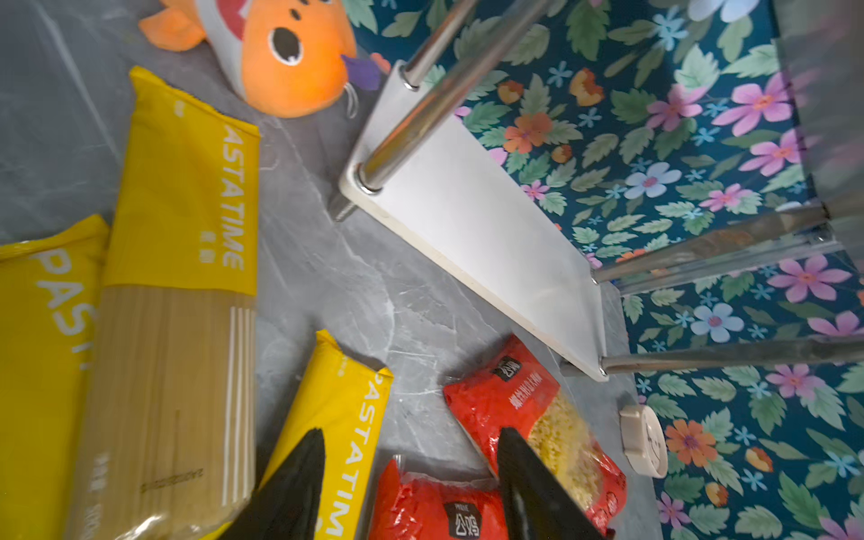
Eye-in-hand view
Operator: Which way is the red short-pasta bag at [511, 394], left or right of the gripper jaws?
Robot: right
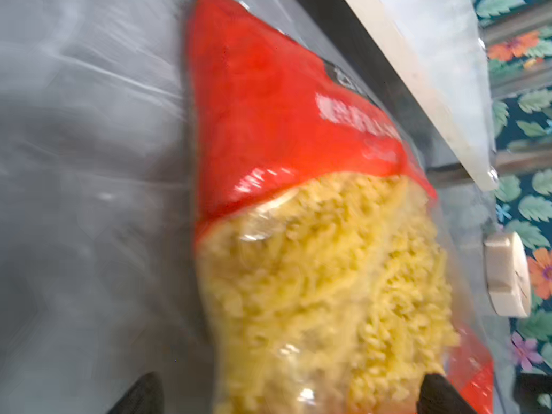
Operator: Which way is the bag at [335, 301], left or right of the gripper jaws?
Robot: right
